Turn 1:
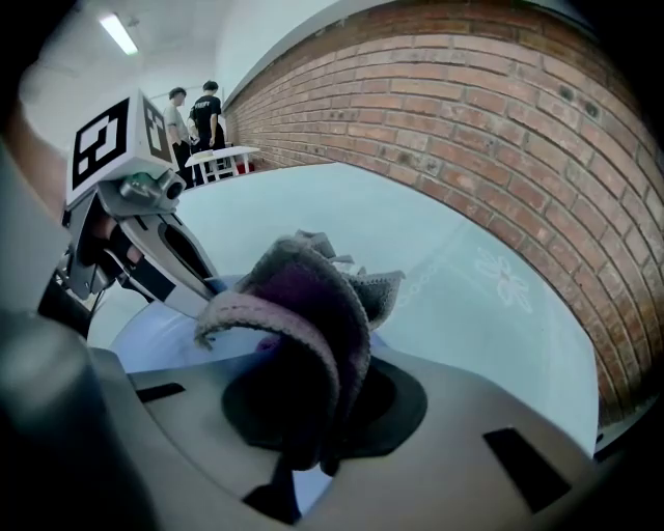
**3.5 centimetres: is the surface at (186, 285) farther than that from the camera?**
yes

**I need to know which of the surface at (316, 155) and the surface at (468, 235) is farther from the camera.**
the surface at (316, 155)

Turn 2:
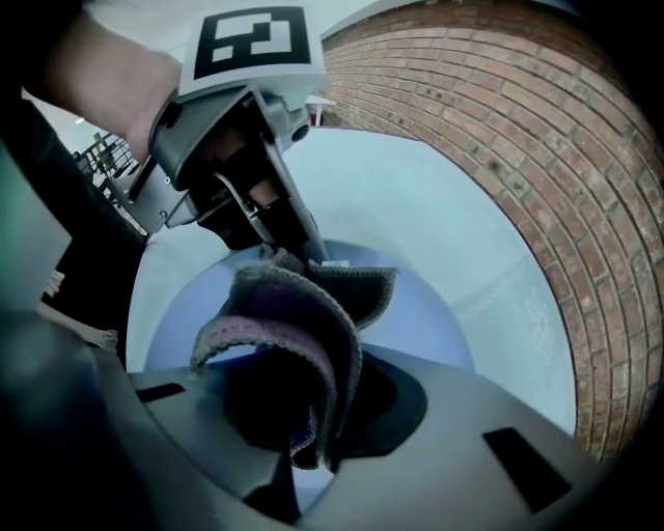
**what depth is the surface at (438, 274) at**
about 17 centimetres

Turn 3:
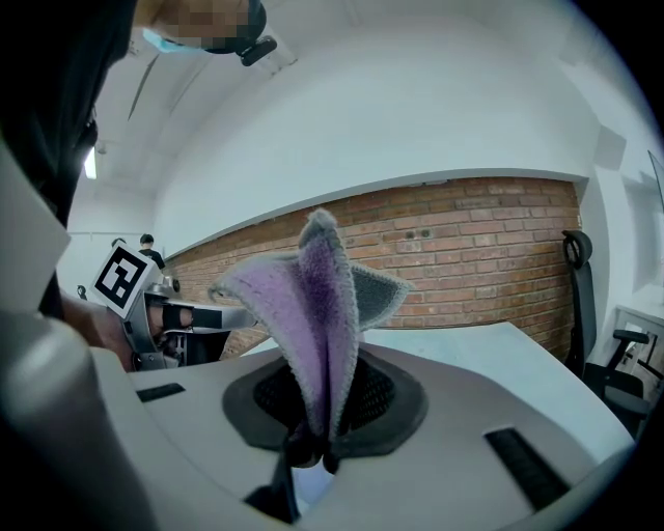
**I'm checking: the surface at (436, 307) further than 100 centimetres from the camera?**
no

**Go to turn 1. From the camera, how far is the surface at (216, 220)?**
about 25 centimetres

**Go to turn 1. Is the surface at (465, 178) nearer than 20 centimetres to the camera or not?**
no

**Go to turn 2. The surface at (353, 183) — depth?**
about 24 centimetres

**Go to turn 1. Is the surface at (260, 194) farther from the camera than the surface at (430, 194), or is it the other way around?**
the surface at (430, 194)

